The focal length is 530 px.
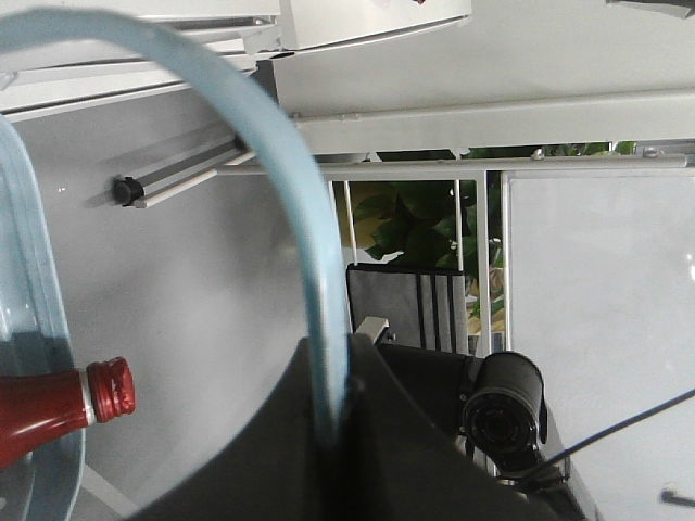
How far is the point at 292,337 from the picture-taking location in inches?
79.33

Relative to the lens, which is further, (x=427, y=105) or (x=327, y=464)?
(x=427, y=105)

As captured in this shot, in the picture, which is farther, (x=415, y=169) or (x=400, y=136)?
(x=400, y=136)

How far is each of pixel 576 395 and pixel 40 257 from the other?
1.403 meters

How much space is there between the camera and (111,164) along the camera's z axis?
1.196 metres

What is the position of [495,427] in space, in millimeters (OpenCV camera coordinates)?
(133, 159, 447)

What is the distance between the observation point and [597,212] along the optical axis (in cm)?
118.1

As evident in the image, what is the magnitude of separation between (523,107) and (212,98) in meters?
1.356

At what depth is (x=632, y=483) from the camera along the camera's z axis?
144.2 centimetres

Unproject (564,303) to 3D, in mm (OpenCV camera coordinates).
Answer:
(550, 163, 1296)

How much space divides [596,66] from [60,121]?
115.7 centimetres

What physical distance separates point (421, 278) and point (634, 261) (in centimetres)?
46.5

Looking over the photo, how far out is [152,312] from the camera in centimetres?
133.9

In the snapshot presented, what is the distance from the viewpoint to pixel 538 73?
1273mm

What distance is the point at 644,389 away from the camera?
1301 mm

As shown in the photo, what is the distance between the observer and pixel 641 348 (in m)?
1.265

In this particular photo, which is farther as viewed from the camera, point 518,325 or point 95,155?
point 518,325
